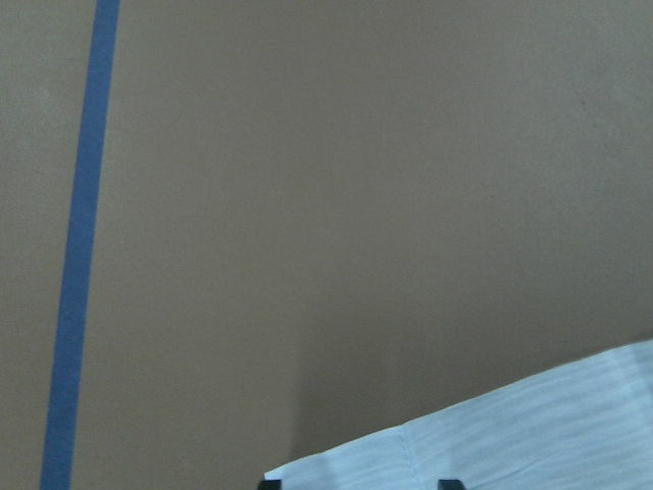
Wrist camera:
The camera is separated from pixel (298,128) by 19.2 cm.
The z-distance from the camera to pixel (164,90) is 19.5 cm.
From the look of it, pixel (13,370) is 16.6 cm from the camera.
